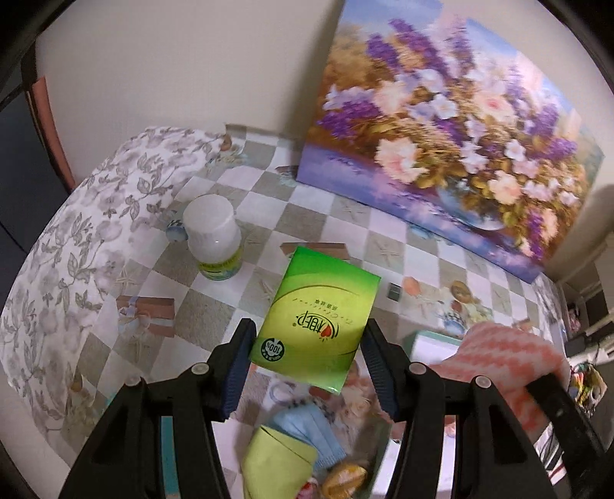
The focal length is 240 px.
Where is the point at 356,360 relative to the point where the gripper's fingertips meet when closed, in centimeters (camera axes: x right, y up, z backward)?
(6.0, -8.0, -12.8)

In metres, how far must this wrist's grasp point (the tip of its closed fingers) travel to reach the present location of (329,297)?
0.029

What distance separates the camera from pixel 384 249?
1.144 feet

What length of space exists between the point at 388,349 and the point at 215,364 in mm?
70

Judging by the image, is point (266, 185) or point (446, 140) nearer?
point (446, 140)

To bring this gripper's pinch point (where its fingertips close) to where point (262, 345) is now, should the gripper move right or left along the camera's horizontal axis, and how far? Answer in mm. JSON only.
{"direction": "left", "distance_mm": 20}

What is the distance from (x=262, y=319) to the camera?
26.9 centimetres

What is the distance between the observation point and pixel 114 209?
0.314m

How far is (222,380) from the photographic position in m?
0.072

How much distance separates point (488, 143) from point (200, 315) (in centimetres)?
49.2

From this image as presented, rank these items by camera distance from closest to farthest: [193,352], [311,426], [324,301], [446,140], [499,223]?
[324,301] < [311,426] < [193,352] < [446,140] < [499,223]

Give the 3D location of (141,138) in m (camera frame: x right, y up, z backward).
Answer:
(-0.424, 0.323, -0.432)

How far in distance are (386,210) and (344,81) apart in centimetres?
23.0

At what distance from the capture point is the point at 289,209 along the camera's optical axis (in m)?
0.363

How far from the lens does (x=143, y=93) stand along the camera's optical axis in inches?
15.50

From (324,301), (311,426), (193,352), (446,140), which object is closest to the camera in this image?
(324,301)

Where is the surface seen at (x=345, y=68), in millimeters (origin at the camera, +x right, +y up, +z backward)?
(58, 286, -255)

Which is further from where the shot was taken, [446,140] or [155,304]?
[446,140]

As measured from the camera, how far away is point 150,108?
1.415 ft

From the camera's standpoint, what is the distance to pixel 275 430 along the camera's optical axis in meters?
0.194

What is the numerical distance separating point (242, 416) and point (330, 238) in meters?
0.265

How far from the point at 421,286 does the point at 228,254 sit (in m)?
0.273

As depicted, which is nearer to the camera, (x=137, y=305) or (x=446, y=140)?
(x=137, y=305)

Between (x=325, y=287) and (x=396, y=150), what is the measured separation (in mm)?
308

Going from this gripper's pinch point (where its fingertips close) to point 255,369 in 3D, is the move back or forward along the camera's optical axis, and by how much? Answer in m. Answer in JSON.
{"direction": "forward", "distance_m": 0.107}

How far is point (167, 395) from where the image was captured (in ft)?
0.207

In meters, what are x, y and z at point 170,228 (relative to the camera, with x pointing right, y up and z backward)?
(-0.204, 0.053, -0.312)
